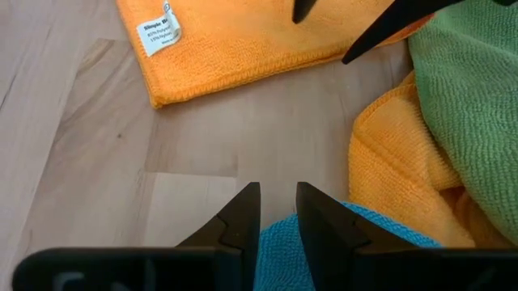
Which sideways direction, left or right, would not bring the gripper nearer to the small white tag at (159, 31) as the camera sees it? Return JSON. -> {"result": "right"}
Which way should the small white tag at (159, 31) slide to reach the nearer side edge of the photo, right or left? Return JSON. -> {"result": "left"}
